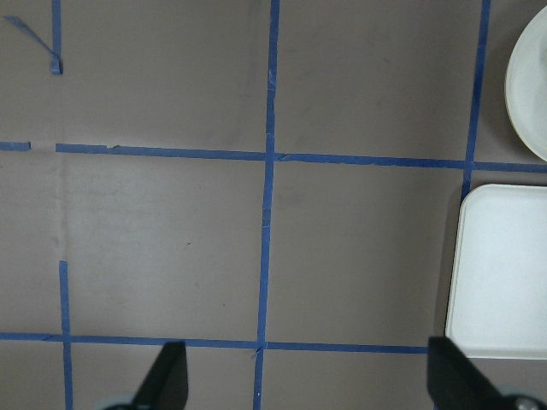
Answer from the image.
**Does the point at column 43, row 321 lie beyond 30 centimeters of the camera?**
yes

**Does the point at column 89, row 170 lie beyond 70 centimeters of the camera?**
no

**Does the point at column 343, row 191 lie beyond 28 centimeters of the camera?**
yes

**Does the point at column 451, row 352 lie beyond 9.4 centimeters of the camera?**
yes

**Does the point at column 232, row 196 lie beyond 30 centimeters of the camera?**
yes

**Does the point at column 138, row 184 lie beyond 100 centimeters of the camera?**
no

